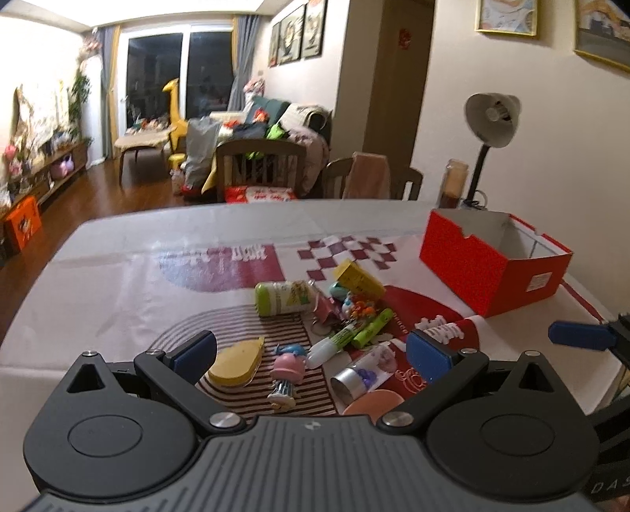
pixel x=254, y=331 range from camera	14.4 in
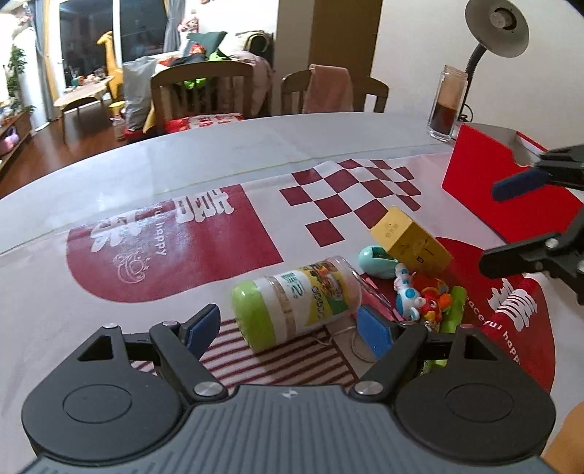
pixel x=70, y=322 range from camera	6.5 in
